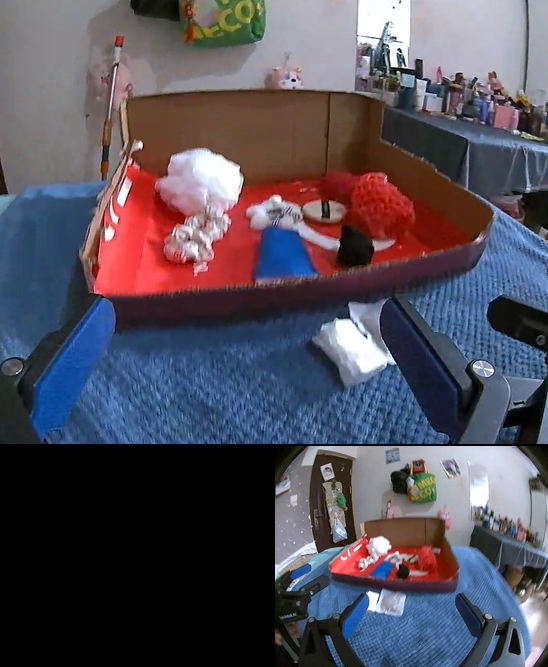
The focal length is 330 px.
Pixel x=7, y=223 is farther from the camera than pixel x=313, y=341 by 10.8 centimetres.
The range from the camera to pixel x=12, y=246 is 27.9 centimetres.
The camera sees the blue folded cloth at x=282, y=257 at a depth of 27.9 centimetres.
